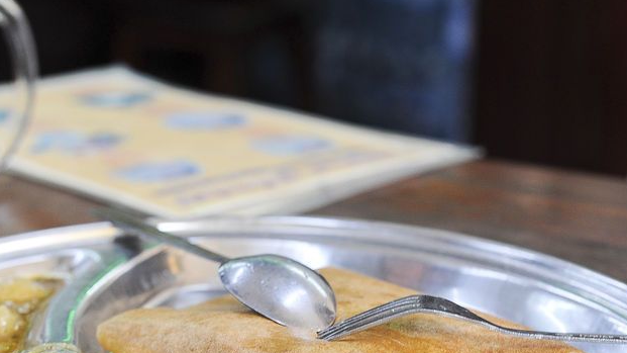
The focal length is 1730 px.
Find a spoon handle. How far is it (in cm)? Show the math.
Pixel: (154, 233)
Edges: (96, 210), (224, 261)
Span in pixels = √((224 - 96)² + (261 - 210)²) = 138 px
Actual span ≈ 5.3 cm
Depth = focal length × actual span / span in pixels = 1730 × 5.3 / 138 = 66.4 cm
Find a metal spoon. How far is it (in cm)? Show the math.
Pixel: (256, 279)
Edges: (101, 210), (335, 314)
Span in pixels = √((335 - 101)² + (314 - 210)²) = 256 px
Actual span ≈ 8.6 cm
Depth = focal length × actual span / span in pixels = 1730 × 8.6 / 256 = 58.1 cm
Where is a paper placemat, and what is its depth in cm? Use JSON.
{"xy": [200, 148], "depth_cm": 87.2}
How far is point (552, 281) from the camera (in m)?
0.623
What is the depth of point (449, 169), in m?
0.848
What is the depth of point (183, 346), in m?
0.554
